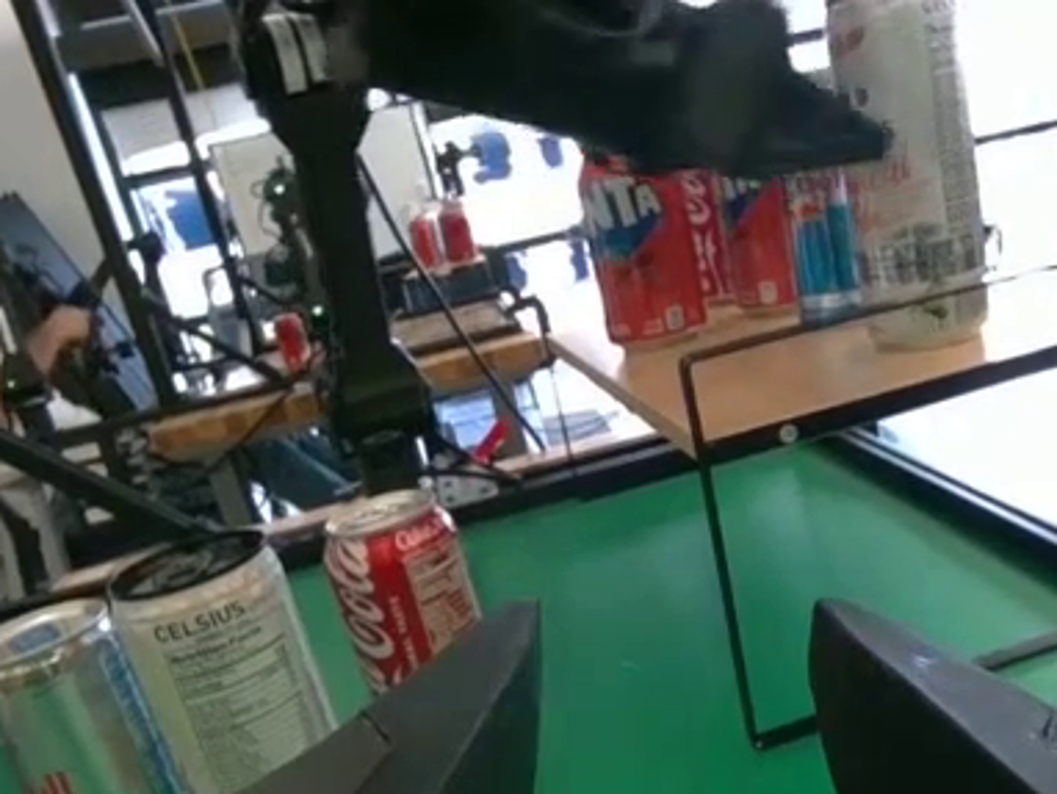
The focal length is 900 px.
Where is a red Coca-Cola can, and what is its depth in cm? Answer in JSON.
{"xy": [399, 568], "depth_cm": 43.3}
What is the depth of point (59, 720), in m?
0.39
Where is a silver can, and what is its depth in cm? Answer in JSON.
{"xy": [214, 637], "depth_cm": 33.4}
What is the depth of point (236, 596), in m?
0.34
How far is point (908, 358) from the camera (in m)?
0.41
